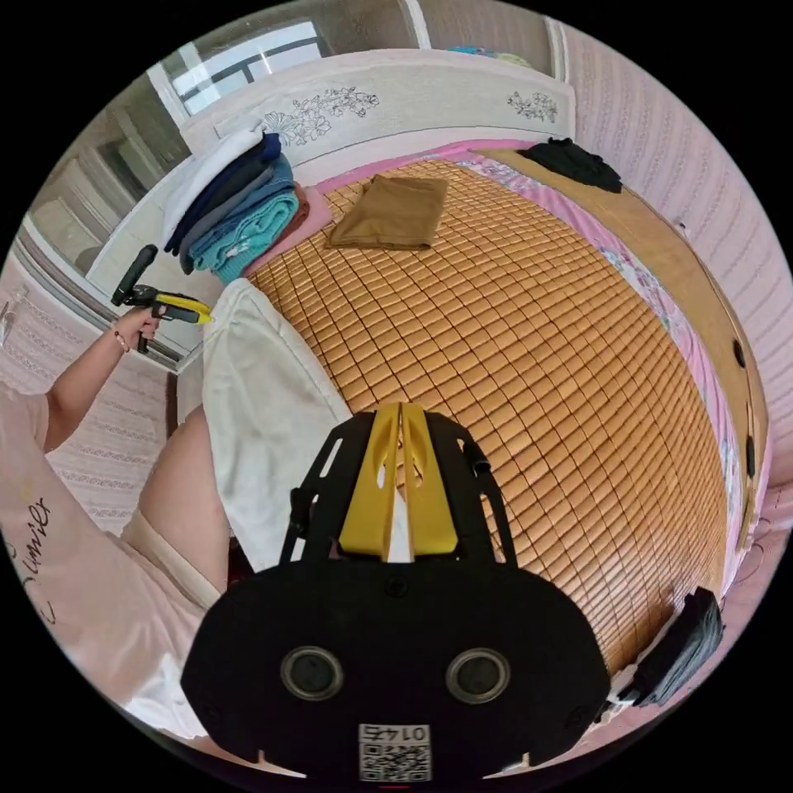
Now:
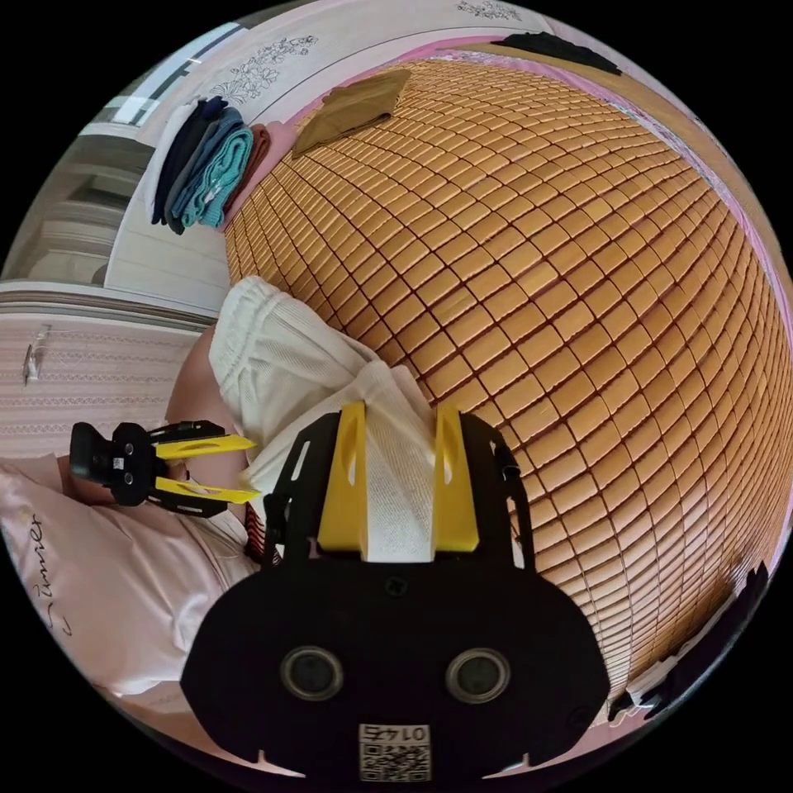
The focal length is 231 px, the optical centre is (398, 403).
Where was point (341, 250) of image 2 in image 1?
[378, 389]
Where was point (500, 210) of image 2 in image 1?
[506, 389]
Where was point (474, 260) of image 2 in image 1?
[484, 430]
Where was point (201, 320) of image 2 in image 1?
[165, 351]
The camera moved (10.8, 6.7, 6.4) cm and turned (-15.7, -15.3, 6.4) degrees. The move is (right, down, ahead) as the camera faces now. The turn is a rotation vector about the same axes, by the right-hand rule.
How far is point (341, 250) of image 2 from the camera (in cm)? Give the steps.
Match in image 1: (378, 389)
Lens distortion: too large to triangulate
Estimated depth ≈ 21.7 cm
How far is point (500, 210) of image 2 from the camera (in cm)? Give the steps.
Match in image 1: (506, 389)
Lens distortion: too large to triangulate
Estimated depth ≈ 15.3 cm
